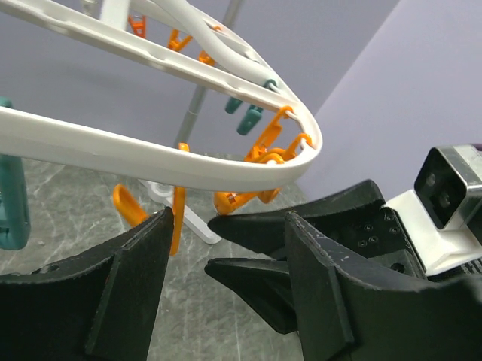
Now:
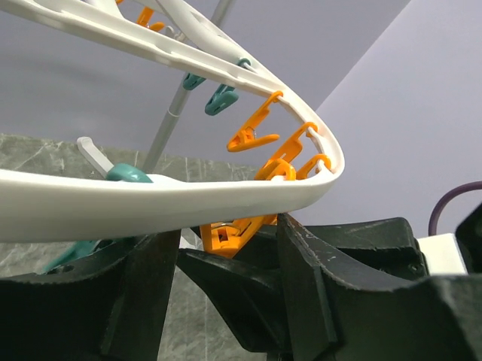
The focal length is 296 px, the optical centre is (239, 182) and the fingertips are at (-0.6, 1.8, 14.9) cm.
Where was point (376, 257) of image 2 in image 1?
[357, 214]
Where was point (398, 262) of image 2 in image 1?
[375, 214]
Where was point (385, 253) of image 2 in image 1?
[363, 209]
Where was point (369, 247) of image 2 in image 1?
[350, 207]
